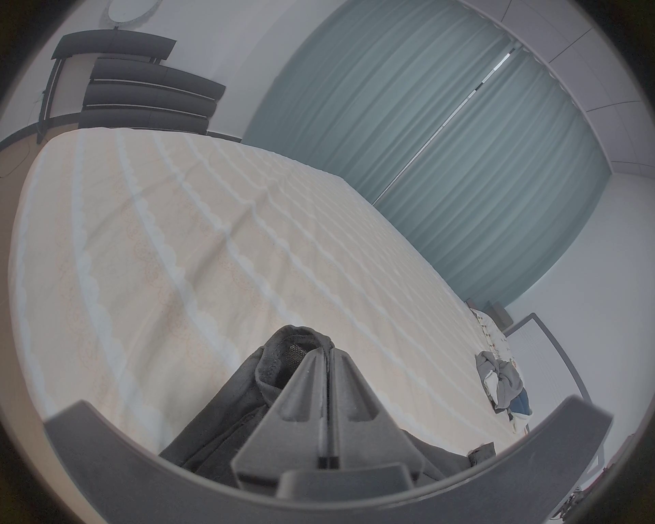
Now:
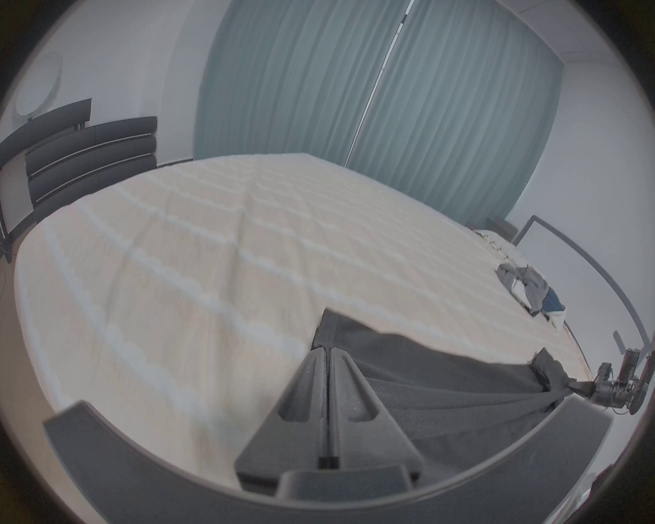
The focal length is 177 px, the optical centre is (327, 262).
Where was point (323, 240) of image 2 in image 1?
[313, 265]
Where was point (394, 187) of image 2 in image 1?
[411, 240]
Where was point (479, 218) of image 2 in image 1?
[480, 299]
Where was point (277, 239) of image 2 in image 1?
[268, 246]
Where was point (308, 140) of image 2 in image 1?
[350, 167]
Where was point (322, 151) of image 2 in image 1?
[357, 182]
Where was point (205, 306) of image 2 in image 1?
[169, 278]
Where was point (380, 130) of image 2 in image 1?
[418, 184]
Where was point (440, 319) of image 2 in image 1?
[394, 387]
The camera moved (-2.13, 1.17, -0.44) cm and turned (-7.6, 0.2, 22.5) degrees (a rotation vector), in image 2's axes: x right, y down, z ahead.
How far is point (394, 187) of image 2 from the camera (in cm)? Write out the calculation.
In image 1: (411, 240)
Lens distortion: too large to triangulate
Depth by eye ≈ 147.1 cm
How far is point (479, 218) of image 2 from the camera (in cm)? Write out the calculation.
In image 1: (480, 299)
Lens distortion: too large to triangulate
Depth by eye ≈ 142.7 cm
